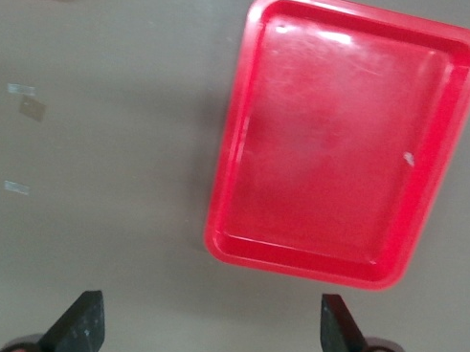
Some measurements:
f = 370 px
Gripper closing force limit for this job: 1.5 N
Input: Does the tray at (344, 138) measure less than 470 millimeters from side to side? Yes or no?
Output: yes
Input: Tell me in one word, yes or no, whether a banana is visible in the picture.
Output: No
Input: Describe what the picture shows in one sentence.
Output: A red rectangular tray with rounded corners lies on a grey surface with a few small bits of tape at the left, while two dark gripper fingers reach in from the bottom.
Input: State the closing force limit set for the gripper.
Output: 1.5 N
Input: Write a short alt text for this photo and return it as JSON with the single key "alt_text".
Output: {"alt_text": "An empty red tray on a grey surface, with two dark gripper fingers at the bottom edge."}
